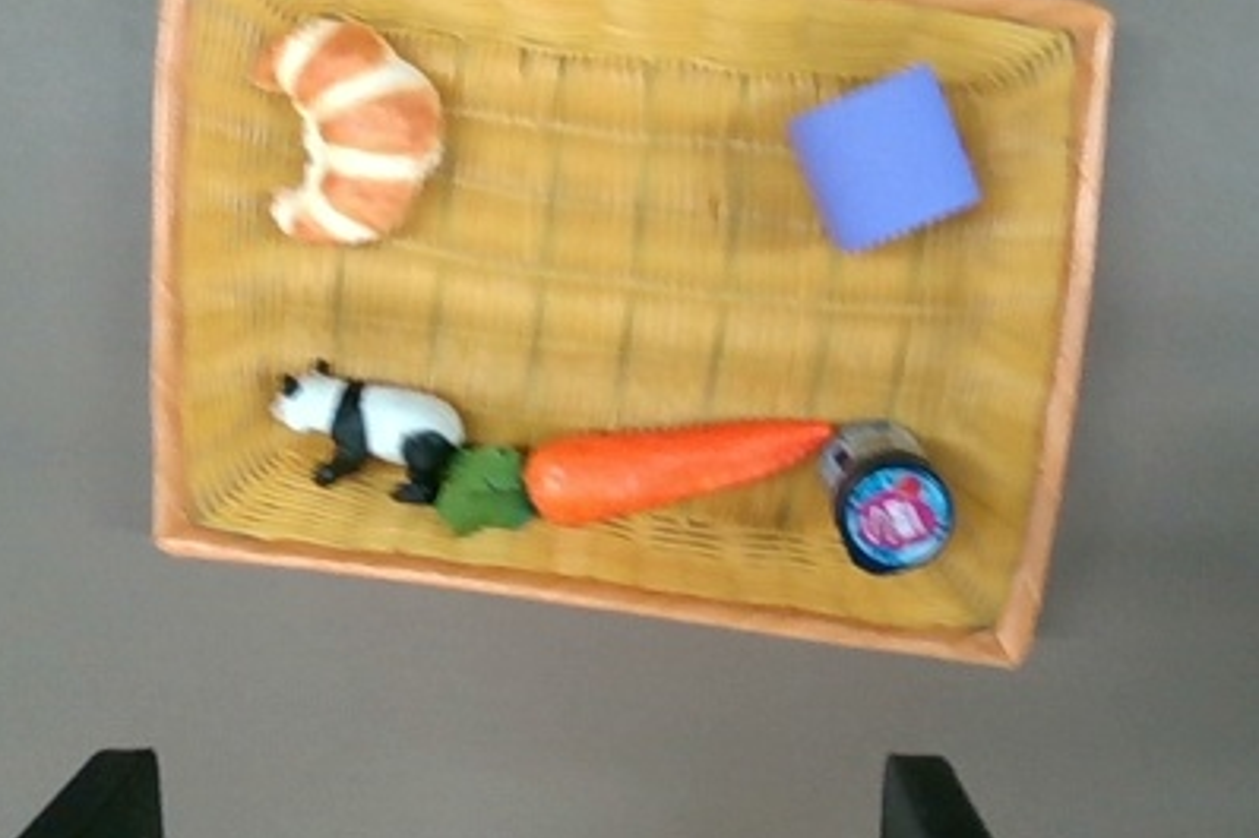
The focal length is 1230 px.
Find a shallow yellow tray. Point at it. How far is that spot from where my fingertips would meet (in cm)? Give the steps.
Where the fingertips would meet: at (521, 828), depth ≈ 16.4 cm
Shallow yellow tray: at (612, 257), depth ≈ 58.0 cm
Ahead = object depth − fingertip depth = 58.0 − 16.4 = 41.6 cm
Right of the fingertips ≈ 1.7 cm
Down from the fingertips ≈ -11.3 cm
Total distance = √(ahead² + right² + down²) = √(41.6² + 1.7² + (-11.3)²) = 43.1 cm
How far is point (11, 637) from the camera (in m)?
0.64
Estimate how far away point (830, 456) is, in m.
0.56
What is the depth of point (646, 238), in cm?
57.8
